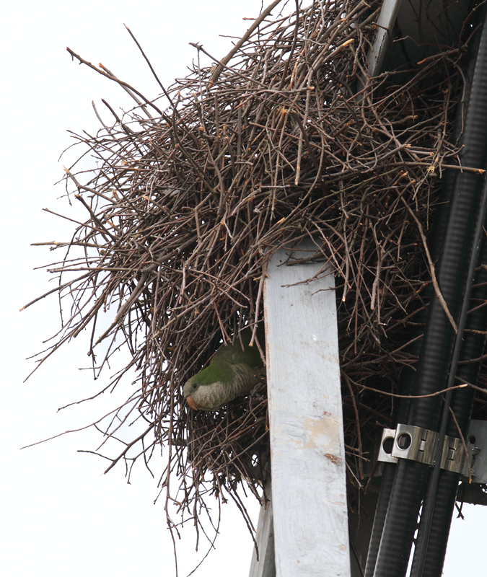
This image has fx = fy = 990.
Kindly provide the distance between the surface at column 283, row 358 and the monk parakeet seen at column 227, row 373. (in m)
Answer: 0.14 metres.
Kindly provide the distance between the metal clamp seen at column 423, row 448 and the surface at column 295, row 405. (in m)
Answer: 0.19 metres.
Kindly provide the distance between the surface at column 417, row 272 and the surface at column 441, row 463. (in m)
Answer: 0.26 metres.
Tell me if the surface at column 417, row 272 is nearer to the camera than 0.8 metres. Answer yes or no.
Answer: No.
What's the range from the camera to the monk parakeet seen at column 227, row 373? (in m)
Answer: 1.30 metres.
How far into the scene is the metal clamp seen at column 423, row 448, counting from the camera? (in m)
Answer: 1.23 metres.
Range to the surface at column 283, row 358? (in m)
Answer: 1.18 metres.
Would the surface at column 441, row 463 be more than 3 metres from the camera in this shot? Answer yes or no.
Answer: No.
